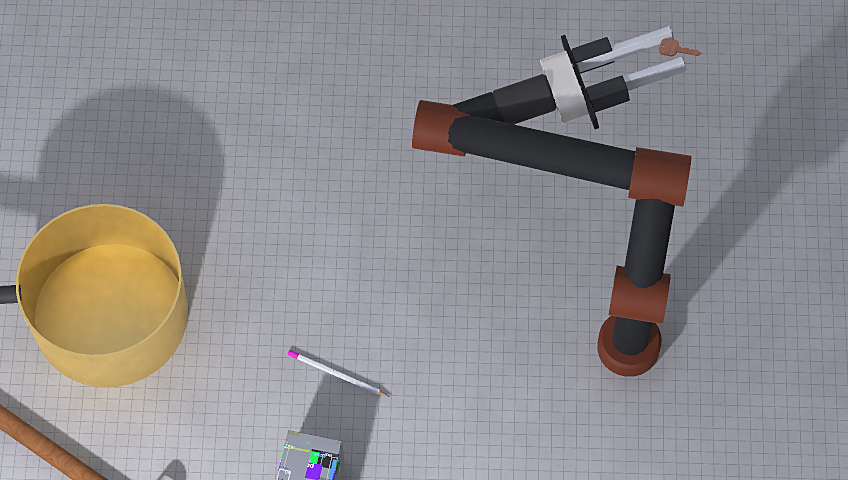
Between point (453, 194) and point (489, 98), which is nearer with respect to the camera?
point (489, 98)

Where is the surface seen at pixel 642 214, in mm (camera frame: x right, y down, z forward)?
(251, -29, 2730)

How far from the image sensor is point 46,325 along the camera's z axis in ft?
9.72

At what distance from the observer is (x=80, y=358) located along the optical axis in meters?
2.84

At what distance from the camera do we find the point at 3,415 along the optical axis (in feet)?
9.49

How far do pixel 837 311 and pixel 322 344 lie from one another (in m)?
0.64

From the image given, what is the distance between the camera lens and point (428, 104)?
2853mm

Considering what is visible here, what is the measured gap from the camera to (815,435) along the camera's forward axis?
2905 mm

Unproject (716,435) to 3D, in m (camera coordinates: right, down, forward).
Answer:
(0.358, 0.239, 2.906)

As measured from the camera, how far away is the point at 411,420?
9.564ft

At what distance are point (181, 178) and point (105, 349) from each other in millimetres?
250

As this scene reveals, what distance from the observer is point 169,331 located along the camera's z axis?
288.1 cm

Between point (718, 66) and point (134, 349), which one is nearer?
point (134, 349)

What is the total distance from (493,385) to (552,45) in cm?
48.0

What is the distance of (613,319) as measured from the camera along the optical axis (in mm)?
2929

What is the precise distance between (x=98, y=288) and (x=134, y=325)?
2.71 inches
